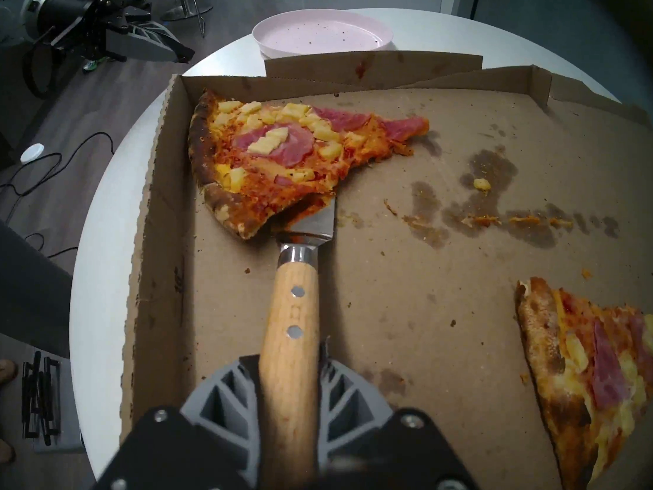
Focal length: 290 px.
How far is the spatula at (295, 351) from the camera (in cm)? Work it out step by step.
Physical span ≈ 2.1 cm
Edges: (261, 349), (318, 353)
Span in pixels = √((318 − 261)² + (353 − 349)²) = 57 px
Depth = focal length × physical span / span in pixels = 290 × 2.1 / 57 = 10.7 cm
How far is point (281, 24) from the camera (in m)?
0.370
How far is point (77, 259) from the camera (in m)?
0.208
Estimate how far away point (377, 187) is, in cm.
21.7
